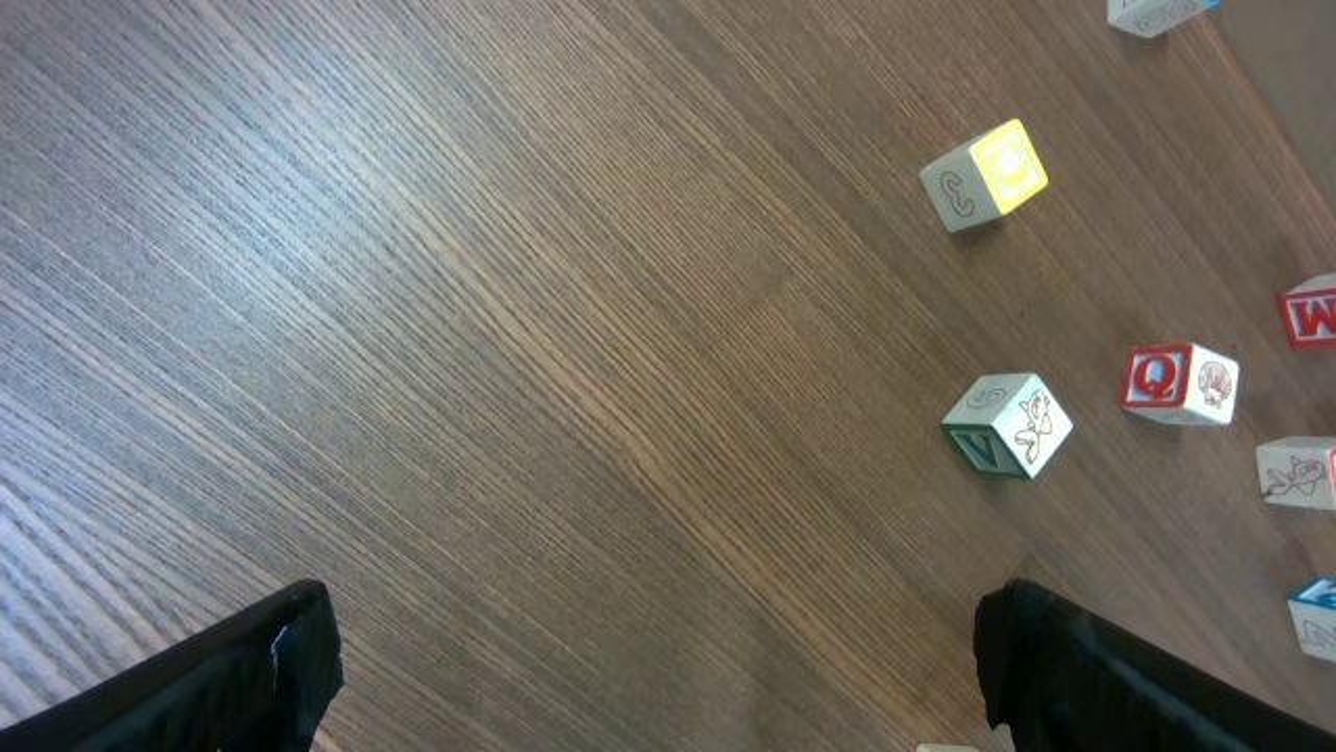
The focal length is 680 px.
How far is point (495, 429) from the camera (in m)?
0.227
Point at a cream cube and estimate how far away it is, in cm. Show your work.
Pixel: (1009, 425)
Opposite edges: (971, 387), (1047, 462)
Size in the image = √((1047 − 971)² + (462 − 387)²) = 107 px
Real size ≈ 4.0 cm
Distance = focal length × real size / size in the image = 680 × 4.0 / 107 = 25.4 cm
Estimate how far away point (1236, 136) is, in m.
0.356
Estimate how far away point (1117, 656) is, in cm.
7.1
